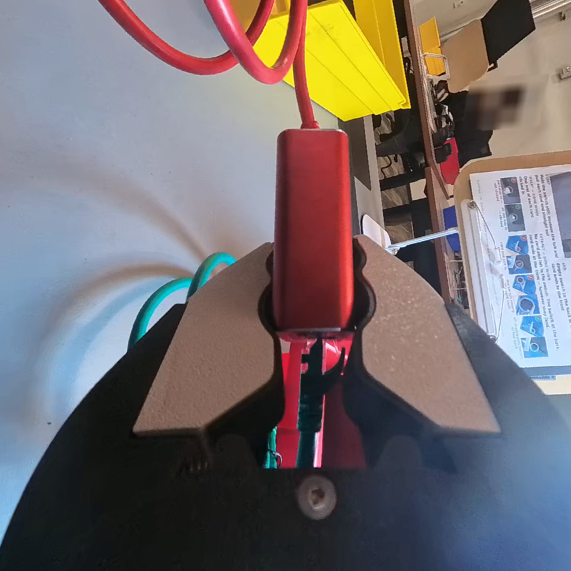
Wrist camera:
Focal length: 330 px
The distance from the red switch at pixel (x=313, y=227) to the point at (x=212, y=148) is 18.8 centimeters.
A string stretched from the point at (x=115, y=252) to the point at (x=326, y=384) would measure 13.3 centimeters.
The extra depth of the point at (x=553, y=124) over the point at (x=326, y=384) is 349.4 centimeters.
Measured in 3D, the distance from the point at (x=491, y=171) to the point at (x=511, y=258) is 13.3 centimeters.
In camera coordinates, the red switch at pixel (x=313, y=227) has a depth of 9.3 centimeters.
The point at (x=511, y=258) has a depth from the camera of 43.4 centimeters.
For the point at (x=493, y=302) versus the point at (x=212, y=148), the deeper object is the point at (x=493, y=302).
